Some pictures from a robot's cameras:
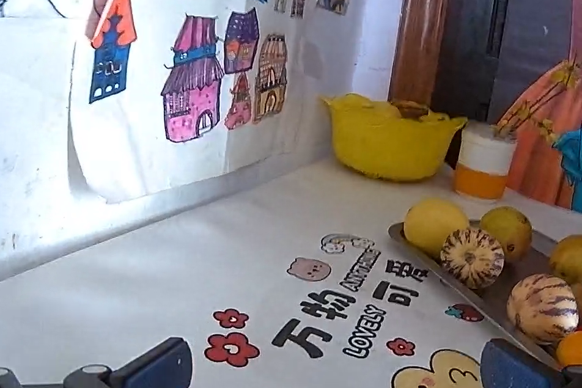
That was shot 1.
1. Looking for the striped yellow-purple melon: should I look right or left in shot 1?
right
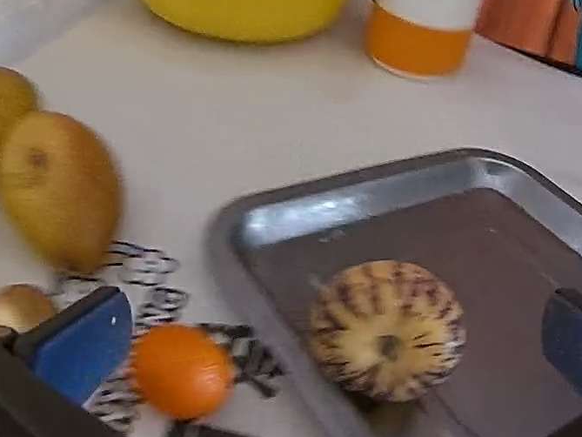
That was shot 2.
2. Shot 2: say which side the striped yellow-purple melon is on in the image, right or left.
right
